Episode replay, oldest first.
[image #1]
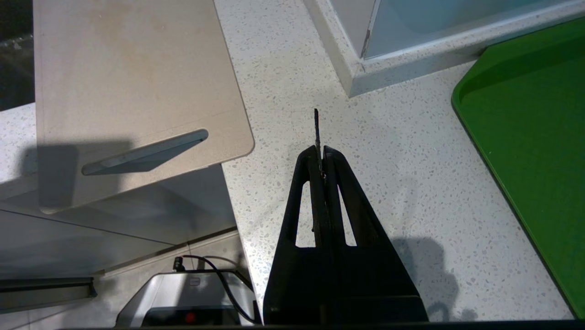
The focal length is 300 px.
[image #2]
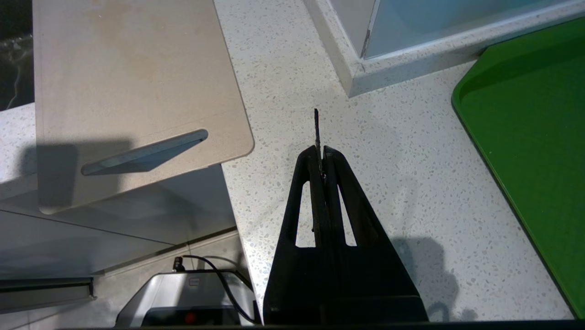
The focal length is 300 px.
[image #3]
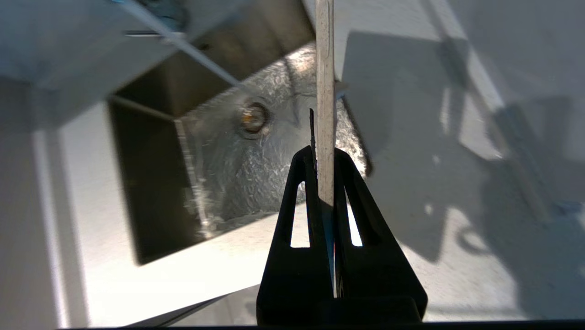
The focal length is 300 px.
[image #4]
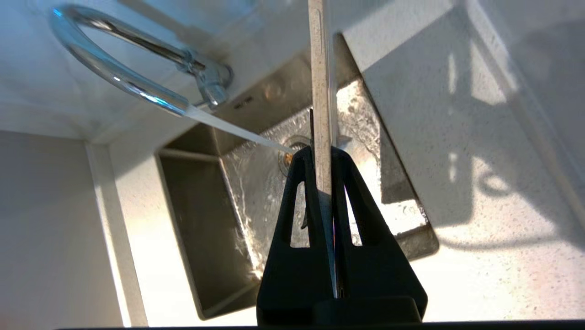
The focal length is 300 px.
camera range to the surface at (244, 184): 856 millimeters.
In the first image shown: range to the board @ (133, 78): 350 millimeters.
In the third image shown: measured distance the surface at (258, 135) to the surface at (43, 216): 526 millimeters.
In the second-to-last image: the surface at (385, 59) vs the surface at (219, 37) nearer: The surface at (385, 59).
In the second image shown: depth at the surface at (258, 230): 387 millimeters.
